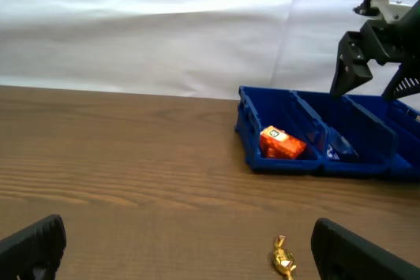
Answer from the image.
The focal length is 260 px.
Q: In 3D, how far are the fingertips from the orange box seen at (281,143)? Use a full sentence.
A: The orange box seen at (281,143) is located 32.4 centimeters from the end effector's fingertips.
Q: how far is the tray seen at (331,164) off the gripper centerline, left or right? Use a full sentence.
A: Measured sideways from the fingers, the position of the tray seen at (331,164) is 19.5 centimeters to the right.
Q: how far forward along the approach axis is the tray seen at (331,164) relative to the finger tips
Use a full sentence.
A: Projected onto the approach axis, the distance from the fingertips to the tray seen at (331,164) comes to 25.1 centimeters.
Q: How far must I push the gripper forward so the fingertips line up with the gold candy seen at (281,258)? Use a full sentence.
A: The approach depth from the fingertips to the gold candy seen at (281,258) is about 11.6 centimeters.
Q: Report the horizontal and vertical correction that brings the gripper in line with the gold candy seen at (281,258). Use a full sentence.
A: In the wrist camera view, aligning the jaws with the gold candy seen at (281,258) takes a move of 9.4 centimeters to the right and 15.4 centimeters down.
